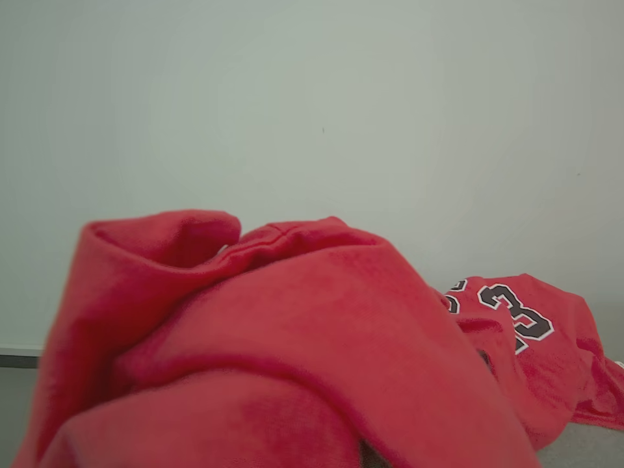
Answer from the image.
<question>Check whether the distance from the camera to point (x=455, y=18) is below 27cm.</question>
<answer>No.</answer>
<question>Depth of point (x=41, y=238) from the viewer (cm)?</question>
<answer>66.1</answer>
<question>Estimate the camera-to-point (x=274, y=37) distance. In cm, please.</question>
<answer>53.3</answer>
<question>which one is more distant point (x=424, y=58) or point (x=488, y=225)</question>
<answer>point (x=488, y=225)</answer>
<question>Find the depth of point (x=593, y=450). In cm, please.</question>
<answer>23.5</answer>
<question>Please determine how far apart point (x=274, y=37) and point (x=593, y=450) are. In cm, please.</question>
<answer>66.9</answer>
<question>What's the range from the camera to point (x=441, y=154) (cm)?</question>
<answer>59.9</answer>
